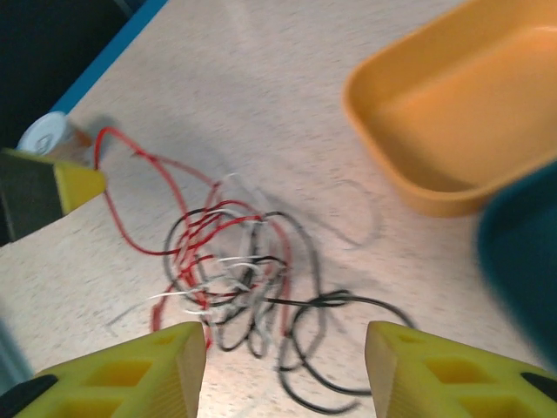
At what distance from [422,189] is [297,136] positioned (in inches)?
6.92

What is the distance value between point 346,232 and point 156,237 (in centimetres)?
21.4

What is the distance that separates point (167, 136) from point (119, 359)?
41.7cm

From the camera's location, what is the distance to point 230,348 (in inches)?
12.04

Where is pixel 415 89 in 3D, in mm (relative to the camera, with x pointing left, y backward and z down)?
(-138, -345, -125)

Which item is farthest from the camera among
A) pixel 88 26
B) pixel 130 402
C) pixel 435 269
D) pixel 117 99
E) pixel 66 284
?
pixel 88 26

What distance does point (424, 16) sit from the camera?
1.294 ft

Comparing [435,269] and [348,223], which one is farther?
[348,223]

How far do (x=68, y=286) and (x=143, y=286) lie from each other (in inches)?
4.27

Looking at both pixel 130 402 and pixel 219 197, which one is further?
pixel 219 197

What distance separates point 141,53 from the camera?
55.5cm

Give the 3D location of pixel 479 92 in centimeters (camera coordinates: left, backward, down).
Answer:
(-19.4, -32.8, -11.6)

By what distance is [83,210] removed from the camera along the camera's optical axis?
1.460 ft

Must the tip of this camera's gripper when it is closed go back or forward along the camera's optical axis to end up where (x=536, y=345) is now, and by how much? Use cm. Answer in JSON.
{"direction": "forward", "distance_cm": 9.3}

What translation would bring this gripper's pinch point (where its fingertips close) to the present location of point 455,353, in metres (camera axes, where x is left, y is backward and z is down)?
(-0.036, 0.022, -0.005)

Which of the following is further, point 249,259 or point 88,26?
point 88,26

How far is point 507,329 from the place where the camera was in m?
0.246

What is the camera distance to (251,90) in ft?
1.429

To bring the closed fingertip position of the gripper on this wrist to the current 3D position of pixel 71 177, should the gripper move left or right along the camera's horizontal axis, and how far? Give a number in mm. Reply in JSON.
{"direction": "left", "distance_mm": 143}

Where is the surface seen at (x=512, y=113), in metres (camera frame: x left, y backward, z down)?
(-0.213, -0.309, -0.091)

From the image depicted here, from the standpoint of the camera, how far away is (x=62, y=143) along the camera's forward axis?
425 mm

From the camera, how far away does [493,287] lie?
20.4 cm

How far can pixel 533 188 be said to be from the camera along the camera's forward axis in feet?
0.752

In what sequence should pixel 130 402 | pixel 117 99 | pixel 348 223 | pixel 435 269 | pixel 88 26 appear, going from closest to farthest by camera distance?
pixel 130 402 → pixel 435 269 → pixel 348 223 → pixel 117 99 → pixel 88 26

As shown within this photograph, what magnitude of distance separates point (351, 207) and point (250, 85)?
8.77 inches

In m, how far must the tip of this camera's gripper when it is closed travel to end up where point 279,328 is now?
0.217

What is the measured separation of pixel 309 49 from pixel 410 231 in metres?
0.272
